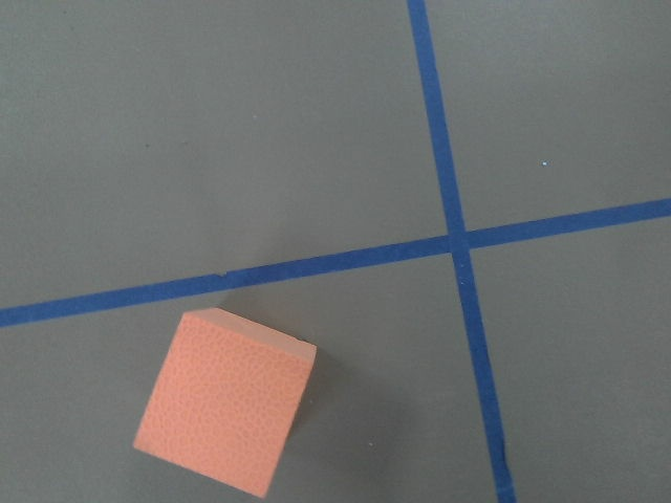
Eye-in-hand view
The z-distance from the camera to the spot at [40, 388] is 27.0 cm.
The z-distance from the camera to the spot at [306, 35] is 27.8 cm.
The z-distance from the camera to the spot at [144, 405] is 26.9 cm.
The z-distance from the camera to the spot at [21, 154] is 27.5 cm.
